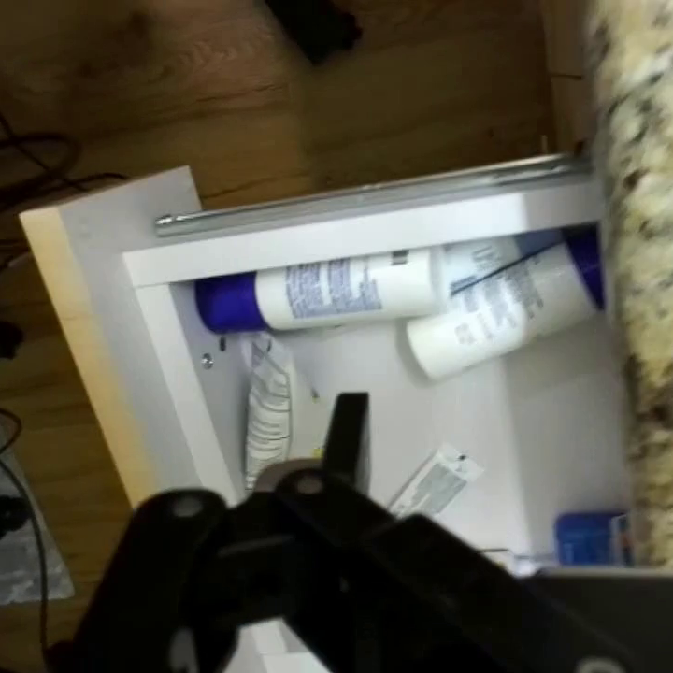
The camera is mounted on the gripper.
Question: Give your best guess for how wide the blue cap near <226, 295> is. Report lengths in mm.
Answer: The blue cap near <226, 295>: about 25 millimeters.

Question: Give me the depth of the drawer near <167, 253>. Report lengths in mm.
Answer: Maybe 275 millimeters.

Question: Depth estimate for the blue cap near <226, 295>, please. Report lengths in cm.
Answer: Somewhere near 29.5 centimeters.

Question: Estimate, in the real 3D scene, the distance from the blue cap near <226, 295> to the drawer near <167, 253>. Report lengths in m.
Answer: Around 0.031 meters.

